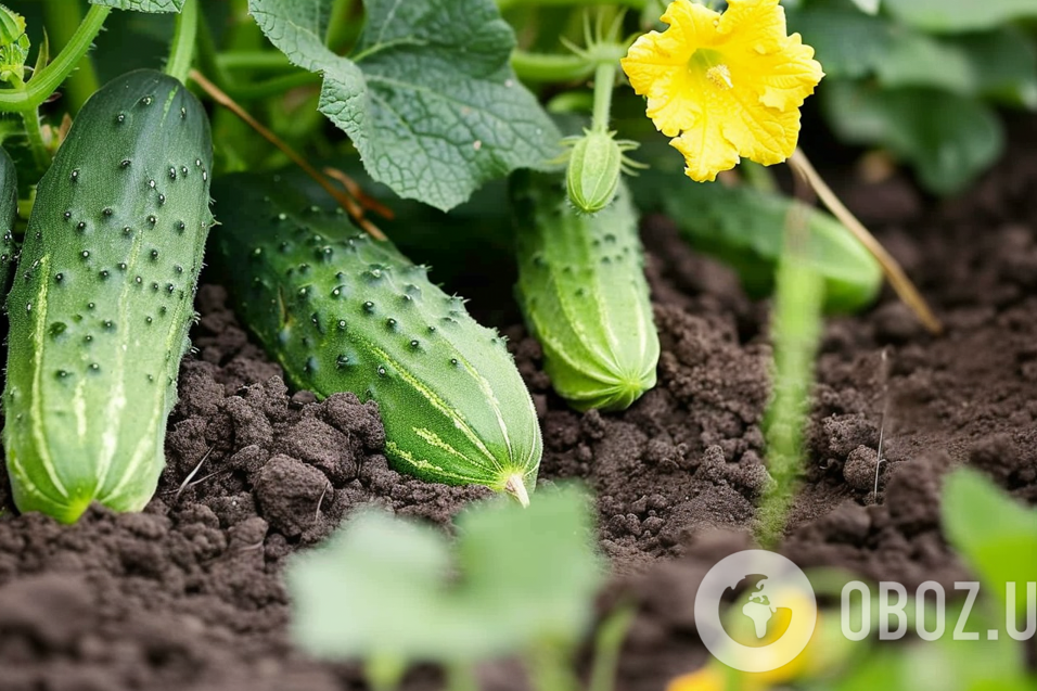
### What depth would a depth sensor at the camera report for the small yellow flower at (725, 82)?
21.8 inches

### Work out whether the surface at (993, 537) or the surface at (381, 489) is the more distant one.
the surface at (381, 489)

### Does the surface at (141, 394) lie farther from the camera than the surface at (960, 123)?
nope

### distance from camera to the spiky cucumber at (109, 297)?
20.8 inches

